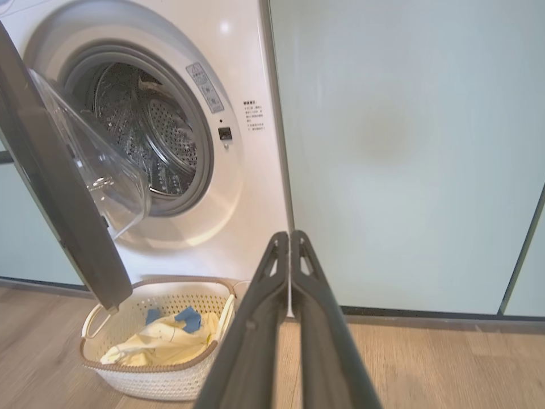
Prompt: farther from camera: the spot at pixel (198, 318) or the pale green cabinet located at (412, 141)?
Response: the spot at pixel (198, 318)

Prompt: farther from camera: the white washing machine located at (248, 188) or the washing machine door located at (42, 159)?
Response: the white washing machine

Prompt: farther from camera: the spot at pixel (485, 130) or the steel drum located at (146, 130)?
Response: the steel drum located at (146, 130)

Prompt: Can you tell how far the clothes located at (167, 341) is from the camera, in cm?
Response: 52.7 cm

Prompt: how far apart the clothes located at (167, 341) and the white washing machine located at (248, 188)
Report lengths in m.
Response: 0.323 m

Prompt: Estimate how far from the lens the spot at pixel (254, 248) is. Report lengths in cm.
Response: 58.9 cm

